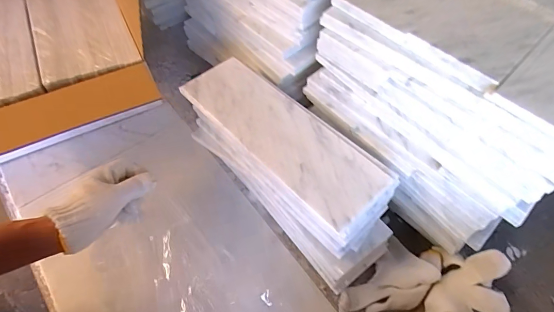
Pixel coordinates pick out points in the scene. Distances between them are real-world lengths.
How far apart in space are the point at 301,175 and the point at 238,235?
0.169m

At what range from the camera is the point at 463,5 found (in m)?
0.373

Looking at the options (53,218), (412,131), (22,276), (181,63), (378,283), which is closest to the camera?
(53,218)

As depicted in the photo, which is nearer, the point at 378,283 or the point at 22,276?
the point at 378,283

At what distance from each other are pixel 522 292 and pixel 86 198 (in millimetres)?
600

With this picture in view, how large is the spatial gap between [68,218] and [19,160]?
0.319 meters

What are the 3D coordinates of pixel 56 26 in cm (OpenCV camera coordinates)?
(-40.4, -23.8, 61.9)

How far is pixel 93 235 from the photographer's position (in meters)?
0.394

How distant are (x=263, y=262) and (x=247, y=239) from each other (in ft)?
0.135

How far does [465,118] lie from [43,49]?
2.186 ft

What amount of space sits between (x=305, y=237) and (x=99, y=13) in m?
0.591

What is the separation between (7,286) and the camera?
123.8 cm

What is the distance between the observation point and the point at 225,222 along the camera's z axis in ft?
1.709

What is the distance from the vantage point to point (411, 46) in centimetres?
36.0

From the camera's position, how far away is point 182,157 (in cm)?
60.9

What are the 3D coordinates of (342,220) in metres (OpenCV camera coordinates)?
(0.073, 0.073, 0.379)

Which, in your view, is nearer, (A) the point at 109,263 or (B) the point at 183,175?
(A) the point at 109,263

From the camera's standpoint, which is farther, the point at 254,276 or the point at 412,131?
the point at 254,276

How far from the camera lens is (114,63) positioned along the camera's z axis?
0.567 m

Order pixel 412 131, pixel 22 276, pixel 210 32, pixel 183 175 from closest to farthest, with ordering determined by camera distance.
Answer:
pixel 412 131, pixel 183 175, pixel 210 32, pixel 22 276

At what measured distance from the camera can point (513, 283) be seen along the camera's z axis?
0.494 meters

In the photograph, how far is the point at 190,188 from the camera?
1.804ft

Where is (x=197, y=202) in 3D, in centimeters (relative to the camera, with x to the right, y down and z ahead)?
(-12.5, 7.3, 53.0)
